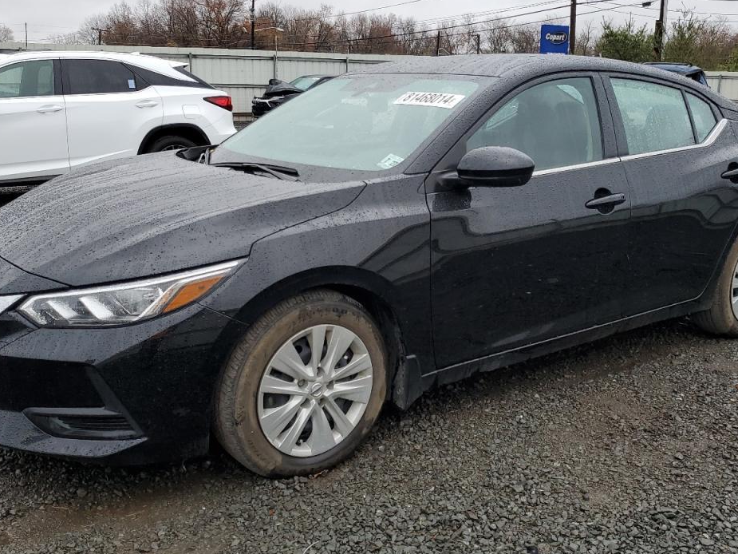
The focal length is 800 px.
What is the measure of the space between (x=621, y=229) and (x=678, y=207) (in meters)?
0.47

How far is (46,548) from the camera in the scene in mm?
2651

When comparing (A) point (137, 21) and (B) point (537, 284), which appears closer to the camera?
(B) point (537, 284)

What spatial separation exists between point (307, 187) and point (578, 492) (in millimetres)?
1581

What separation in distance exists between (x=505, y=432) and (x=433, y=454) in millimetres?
398

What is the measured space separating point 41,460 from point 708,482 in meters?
2.64

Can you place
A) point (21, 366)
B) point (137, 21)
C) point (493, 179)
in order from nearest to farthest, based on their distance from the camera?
1. point (21, 366)
2. point (493, 179)
3. point (137, 21)

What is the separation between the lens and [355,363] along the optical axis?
3.09 metres

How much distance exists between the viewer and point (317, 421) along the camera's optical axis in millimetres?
3049

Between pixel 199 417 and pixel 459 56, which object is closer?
pixel 199 417

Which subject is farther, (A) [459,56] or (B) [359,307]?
(A) [459,56]

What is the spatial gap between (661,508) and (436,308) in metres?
1.14

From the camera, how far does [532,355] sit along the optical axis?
3.72 metres

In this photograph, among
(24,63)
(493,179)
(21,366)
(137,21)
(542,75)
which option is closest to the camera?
(21,366)

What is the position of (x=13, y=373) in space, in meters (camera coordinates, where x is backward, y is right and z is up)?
(-2.69, -1.19, -0.32)

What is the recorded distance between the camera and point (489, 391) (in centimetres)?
398

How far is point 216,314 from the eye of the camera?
2732mm

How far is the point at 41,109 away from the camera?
875cm

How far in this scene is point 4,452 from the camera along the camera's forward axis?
325cm

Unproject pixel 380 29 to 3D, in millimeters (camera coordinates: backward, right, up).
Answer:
(-73843, 1042, 22680)

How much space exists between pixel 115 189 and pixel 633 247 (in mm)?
2436

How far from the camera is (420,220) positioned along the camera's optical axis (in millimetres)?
3192

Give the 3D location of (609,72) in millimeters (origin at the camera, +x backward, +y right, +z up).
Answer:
(-4032, 1217, 1033)
